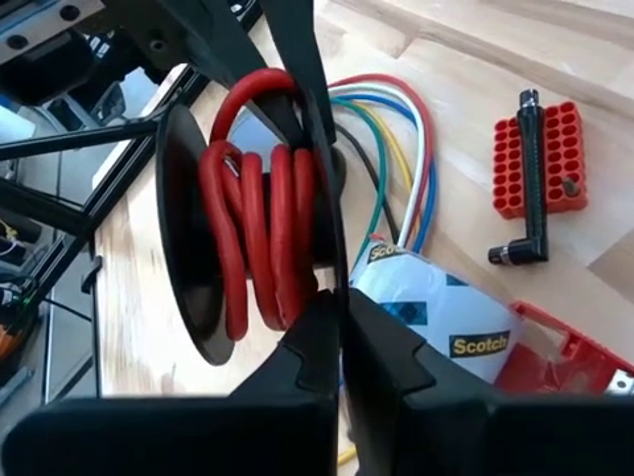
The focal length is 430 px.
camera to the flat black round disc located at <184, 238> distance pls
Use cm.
11.0 cm.
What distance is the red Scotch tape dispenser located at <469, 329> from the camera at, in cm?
18.1 cm.
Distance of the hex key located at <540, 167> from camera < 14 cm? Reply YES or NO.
NO.
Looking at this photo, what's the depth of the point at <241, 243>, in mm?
113 mm.
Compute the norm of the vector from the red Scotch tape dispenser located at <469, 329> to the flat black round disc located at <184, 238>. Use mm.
126 mm.
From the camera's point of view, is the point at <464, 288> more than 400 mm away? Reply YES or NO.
NO.
